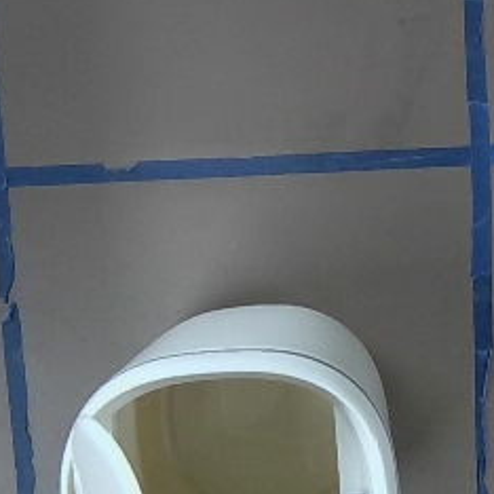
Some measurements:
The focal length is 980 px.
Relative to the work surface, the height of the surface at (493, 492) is 0.000 meters.
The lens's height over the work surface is 0.491 meters.
